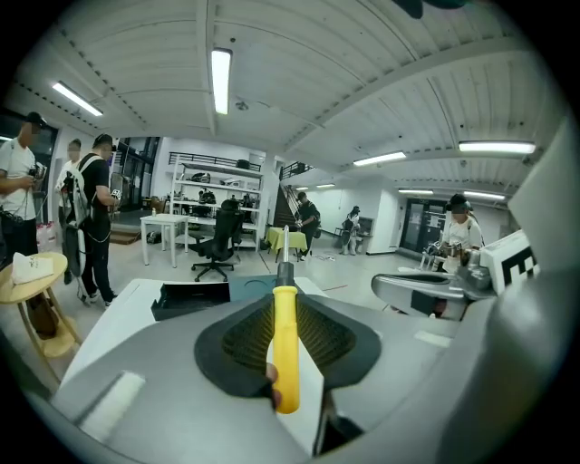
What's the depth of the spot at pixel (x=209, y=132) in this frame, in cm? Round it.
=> 274 centimeters
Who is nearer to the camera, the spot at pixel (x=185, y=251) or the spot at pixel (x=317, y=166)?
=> the spot at pixel (x=185, y=251)
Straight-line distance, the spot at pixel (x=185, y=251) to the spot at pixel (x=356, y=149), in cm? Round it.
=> 450 centimeters
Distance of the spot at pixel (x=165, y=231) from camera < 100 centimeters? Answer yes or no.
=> no
